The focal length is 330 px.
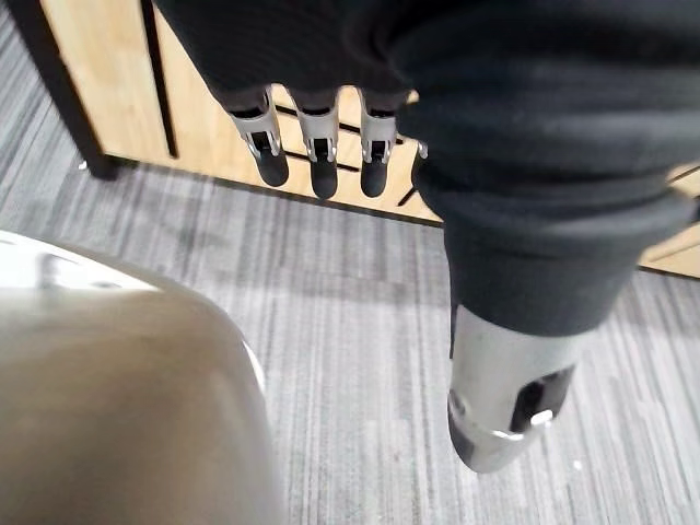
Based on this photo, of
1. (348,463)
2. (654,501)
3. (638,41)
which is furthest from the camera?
(654,501)

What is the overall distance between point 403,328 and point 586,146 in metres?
0.648

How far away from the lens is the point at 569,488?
689 millimetres

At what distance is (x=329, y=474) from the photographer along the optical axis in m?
0.525

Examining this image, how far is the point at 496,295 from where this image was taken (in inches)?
2.69

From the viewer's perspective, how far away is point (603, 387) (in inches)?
31.73

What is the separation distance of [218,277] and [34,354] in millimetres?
457

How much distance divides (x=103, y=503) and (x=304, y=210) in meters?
0.634

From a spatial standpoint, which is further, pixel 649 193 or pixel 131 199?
pixel 131 199

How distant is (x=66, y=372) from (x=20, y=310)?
5.9 cm

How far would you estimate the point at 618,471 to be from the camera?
74.4cm

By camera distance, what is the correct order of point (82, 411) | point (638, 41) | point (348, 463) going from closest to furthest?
1. point (638, 41)
2. point (82, 411)
3. point (348, 463)

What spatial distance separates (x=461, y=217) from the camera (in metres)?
0.062

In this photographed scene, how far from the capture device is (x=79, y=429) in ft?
0.401

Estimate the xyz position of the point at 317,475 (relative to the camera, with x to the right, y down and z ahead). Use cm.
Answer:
(-6.8, 31.7, 51.8)

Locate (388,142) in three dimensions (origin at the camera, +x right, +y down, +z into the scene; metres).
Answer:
(0.013, -0.060, 0.153)

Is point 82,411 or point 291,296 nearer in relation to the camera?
point 82,411

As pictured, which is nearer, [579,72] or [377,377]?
[579,72]

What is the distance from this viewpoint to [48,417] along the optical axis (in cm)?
12.2

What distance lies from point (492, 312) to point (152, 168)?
725mm

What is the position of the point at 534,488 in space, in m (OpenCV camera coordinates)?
(0.345, 0.428, 0.657)

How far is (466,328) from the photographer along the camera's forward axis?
0.275 feet

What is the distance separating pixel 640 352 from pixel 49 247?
3.816 feet
